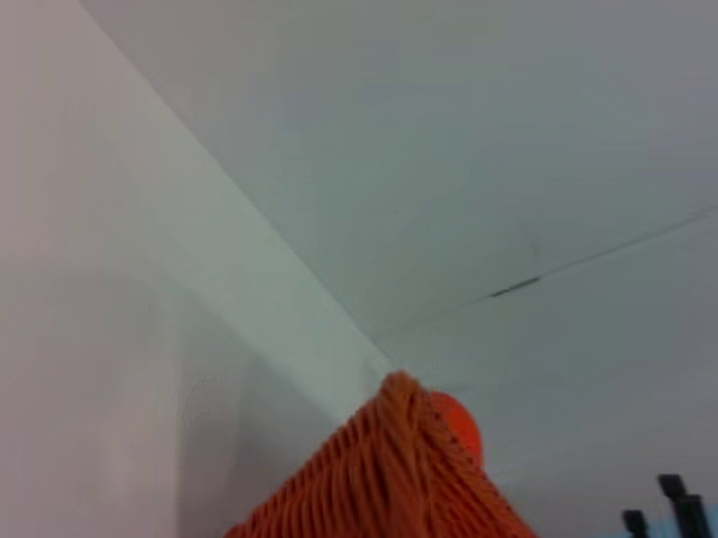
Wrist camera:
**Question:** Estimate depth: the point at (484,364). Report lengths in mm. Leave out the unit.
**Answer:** 687

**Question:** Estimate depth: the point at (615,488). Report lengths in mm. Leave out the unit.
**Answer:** 916

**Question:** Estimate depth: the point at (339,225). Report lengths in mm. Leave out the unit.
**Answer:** 499

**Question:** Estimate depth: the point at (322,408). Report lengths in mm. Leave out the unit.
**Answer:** 452

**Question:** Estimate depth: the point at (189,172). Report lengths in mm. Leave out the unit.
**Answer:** 398

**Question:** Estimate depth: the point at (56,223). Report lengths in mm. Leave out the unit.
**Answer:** 265

